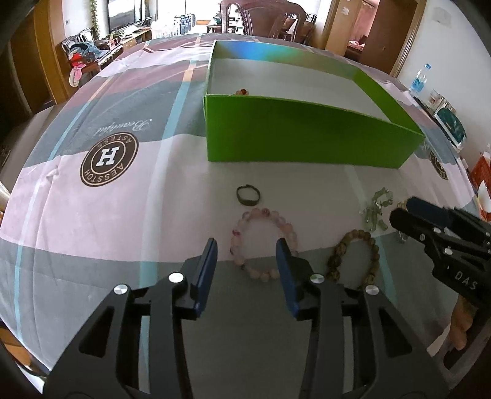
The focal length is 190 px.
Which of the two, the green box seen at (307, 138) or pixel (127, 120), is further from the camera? pixel (127, 120)
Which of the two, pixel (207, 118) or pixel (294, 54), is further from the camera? pixel (294, 54)
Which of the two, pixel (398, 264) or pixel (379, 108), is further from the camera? pixel (379, 108)
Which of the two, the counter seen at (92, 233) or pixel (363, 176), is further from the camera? pixel (363, 176)
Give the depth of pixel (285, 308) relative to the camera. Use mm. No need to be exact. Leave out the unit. 118
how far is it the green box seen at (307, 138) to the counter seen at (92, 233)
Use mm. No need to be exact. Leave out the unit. 217
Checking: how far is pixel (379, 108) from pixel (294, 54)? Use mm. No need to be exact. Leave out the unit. 172
